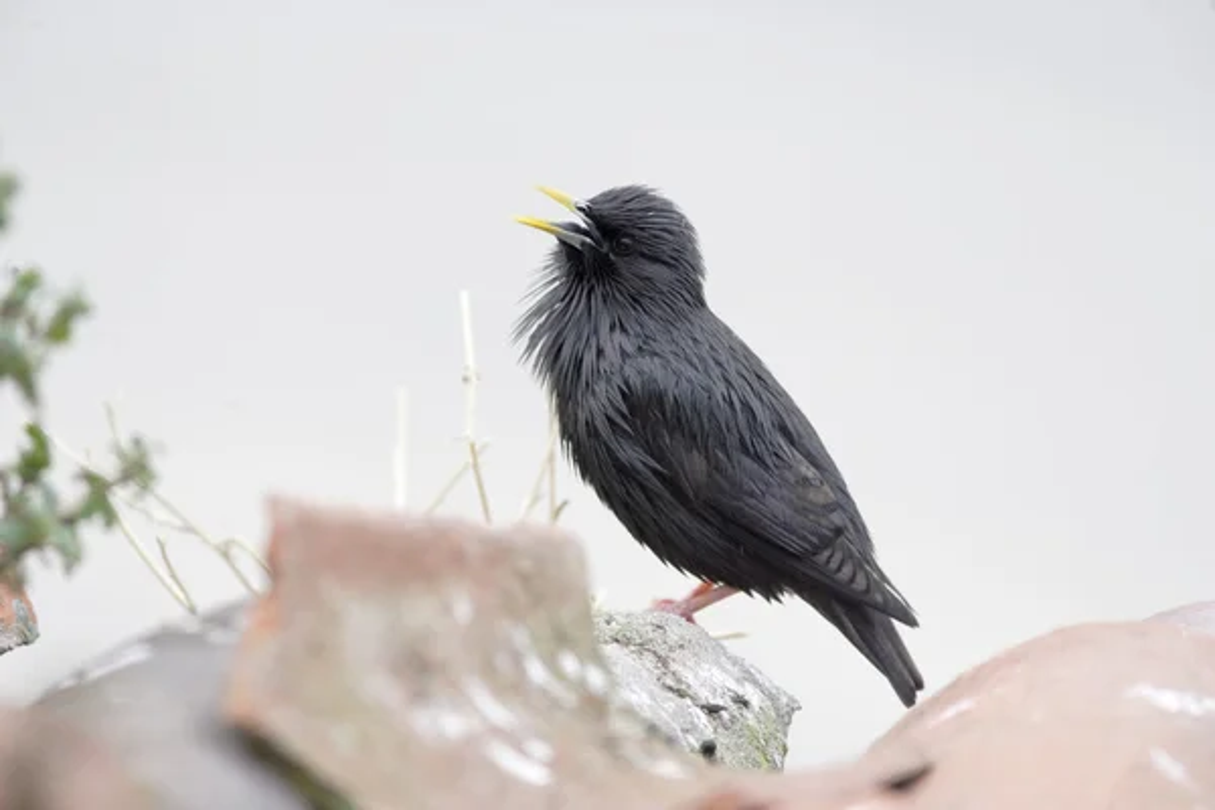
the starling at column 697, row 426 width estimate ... 3 inches
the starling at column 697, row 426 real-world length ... 8 inches
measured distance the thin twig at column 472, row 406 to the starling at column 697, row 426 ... 3 inches
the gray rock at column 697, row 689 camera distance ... 25 inches
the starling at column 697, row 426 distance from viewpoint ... 29 inches
